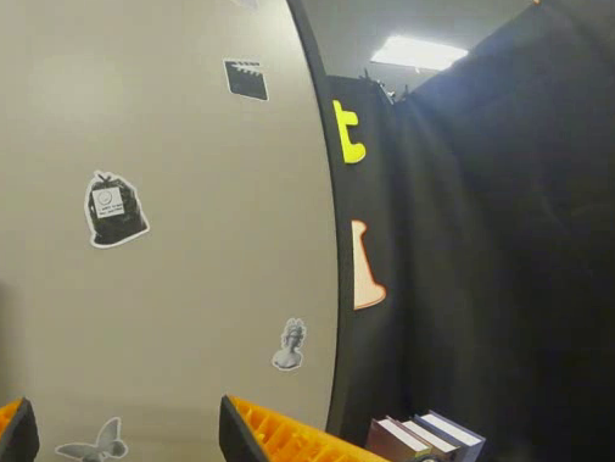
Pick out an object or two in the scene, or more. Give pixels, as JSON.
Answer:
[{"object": "butterfly", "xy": [91, 450]}, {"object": "cabinet door", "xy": [123, 270]}]

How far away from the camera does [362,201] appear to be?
131.1 centimetres

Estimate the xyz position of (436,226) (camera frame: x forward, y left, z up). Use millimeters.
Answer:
(1236, -432, 16)

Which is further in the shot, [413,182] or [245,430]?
[413,182]

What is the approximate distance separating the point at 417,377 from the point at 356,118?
1.012 metres

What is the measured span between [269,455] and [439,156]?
51.77 inches

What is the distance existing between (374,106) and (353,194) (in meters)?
0.472

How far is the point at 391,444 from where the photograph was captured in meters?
0.597

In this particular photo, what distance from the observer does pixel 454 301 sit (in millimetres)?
1122

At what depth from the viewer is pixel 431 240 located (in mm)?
1233

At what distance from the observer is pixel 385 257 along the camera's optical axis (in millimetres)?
1255

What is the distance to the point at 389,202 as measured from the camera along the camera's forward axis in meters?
1.339

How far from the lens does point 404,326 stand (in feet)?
3.927

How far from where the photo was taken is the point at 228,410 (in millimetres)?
141

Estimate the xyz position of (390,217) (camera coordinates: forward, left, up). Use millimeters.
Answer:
(1319, -288, 48)

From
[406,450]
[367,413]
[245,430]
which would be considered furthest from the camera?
[367,413]

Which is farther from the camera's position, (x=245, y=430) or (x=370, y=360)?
(x=370, y=360)

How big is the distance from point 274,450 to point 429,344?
113.0cm
